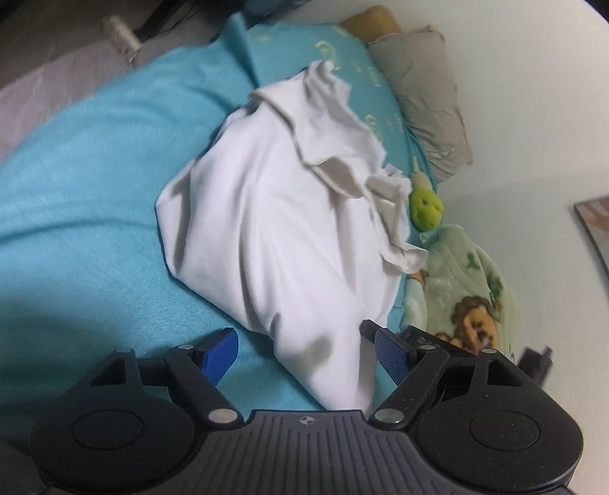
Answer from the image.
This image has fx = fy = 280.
Can you tell how much farther the camera is from the spot at pixel (523, 326) than from the spot at pixel (482, 285) in inches?
Answer:
11.8 inches
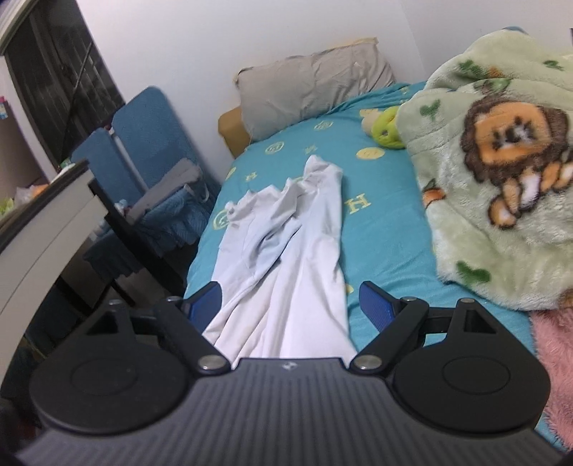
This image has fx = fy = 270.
Can you tell how much farther the camera is from the spot at pixel (145, 29) than from the spot at pixel (342, 305) in inches?
Answer:
25.2 inches
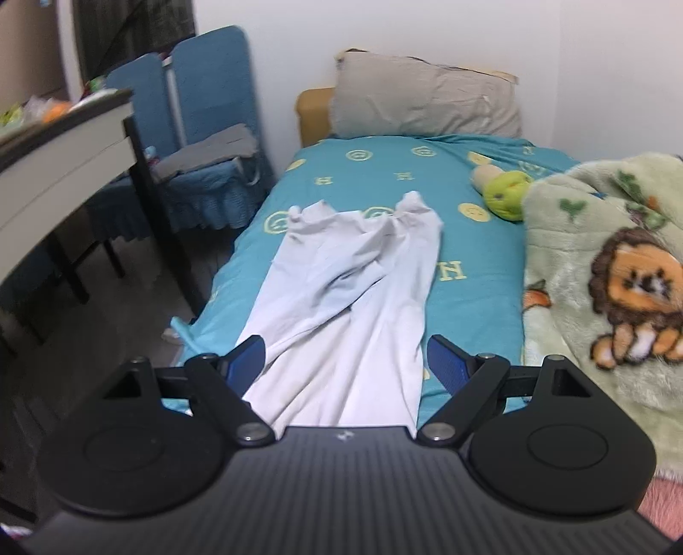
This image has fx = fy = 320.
Can you tell how much farther the camera is from the spot at pixel (196, 229) than from the spot at pixel (389, 197) in inches?
Answer:
19.8 inches
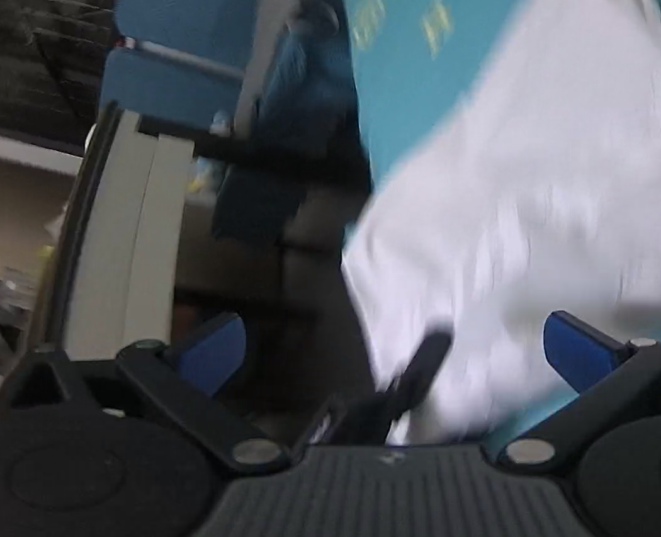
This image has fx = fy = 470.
Can you tell how much farther the camera is from the spot at pixel (306, 106) than from the spot at pixel (135, 168) in inches?
Answer:
12.6 inches
